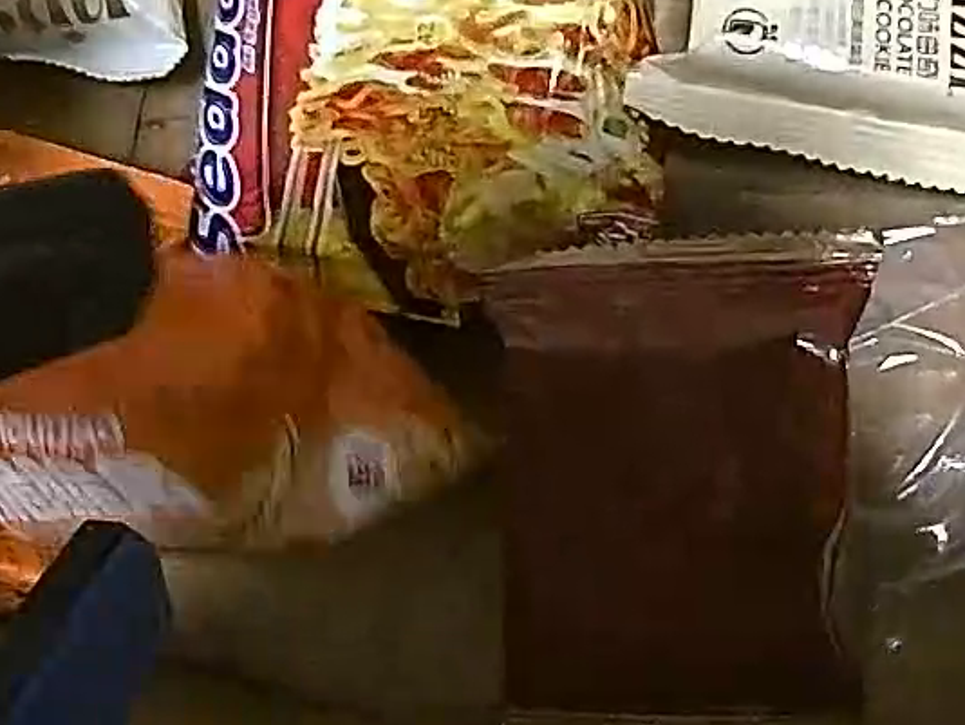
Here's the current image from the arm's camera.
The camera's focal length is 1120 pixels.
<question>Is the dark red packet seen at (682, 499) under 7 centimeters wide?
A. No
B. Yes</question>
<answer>B.</answer>
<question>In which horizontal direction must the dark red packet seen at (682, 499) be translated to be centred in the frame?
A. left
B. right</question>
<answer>A.</answer>
